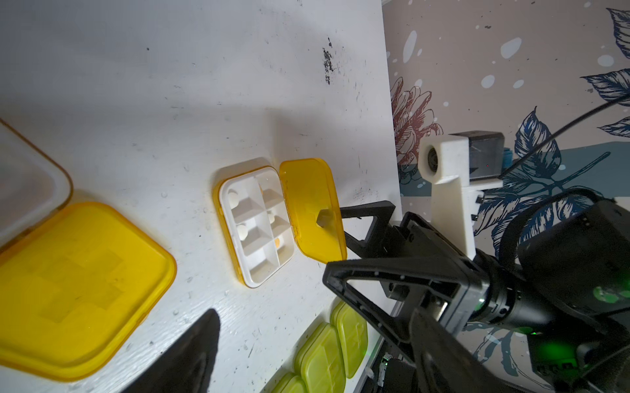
**Question:** is the gripper right of the half-open orange pillbox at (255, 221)
Yes or no?
**Answer:** Yes.

**Question:** Determine the axial distance between the fingertips and the half-open orange pillbox.
**Answer:** Around 121 mm to go.

